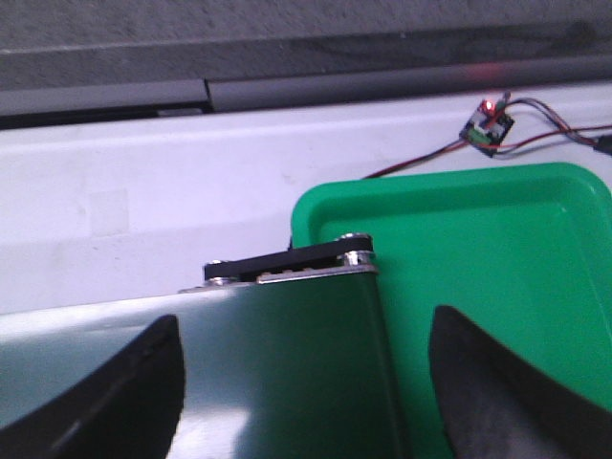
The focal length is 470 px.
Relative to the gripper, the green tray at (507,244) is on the right.
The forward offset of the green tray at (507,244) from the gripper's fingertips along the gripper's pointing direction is 0.26 m.
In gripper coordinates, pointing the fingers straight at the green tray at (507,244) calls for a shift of 0.16 m to the right and 0.08 m down.
